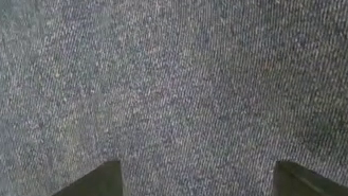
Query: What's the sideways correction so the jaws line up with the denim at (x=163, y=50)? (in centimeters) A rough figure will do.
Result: Left: 1 cm.
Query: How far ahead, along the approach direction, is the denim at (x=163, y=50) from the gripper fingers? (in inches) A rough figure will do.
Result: About 1 in.
